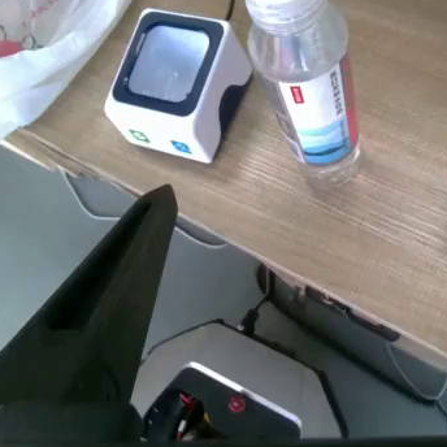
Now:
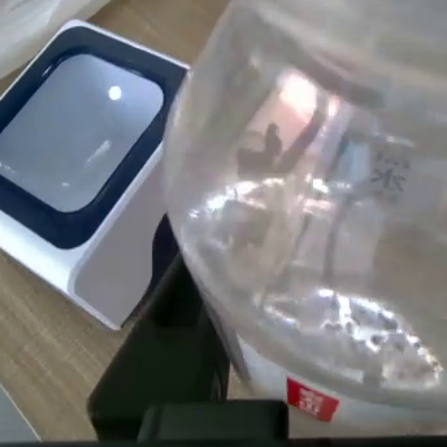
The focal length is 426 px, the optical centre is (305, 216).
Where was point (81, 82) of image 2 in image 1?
[159, 41]
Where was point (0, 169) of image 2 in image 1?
[137, 91]
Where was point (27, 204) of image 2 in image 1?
[159, 102]
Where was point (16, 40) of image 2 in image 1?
[101, 29]
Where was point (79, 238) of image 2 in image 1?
[191, 108]
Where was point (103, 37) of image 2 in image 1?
[164, 14]
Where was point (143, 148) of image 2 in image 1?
[206, 63]
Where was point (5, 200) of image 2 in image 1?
[148, 104]
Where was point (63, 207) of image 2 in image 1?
[176, 99]
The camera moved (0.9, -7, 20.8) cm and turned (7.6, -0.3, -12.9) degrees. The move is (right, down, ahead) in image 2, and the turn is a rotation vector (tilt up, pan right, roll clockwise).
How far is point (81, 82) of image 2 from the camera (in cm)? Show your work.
Match in image 1: (159, 41)
Lens distortion: small
Without the rotation = (159, 41) rotated by (-7.6, 0.3, 12.9) degrees = (203, 78)
Disparity in x = 203 - 81 = 122 px
Pixels from centre = 203 - 305 = -102 px
Depth = (focal length · move right - pixels from centre · move ahead) / disparity = (426 · 0.9 - (-102) · 20.8) / 122 = (383.4 - (-2121.6)) / 122 = 2505 / 122 = 20.5 cm
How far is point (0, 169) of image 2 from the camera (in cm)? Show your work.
Match in image 1: (137, 91)
Lens distortion: small
Without the rotation = (137, 91) rotated by (-7.6, 0.3, 12.9) degrees = (170, 118)
Disparity in x = 170 - 0 = 170 px
Pixels from centre = 170 - 305 = -135 px
Depth = (focal length · move right - pixels from centre · move ahead) / disparity = (426 · 0.9 - (-135) · 20.8) / 170 = (383.4 - (-2808)) / 170 = 3191.4 / 170 = 18.8 cm
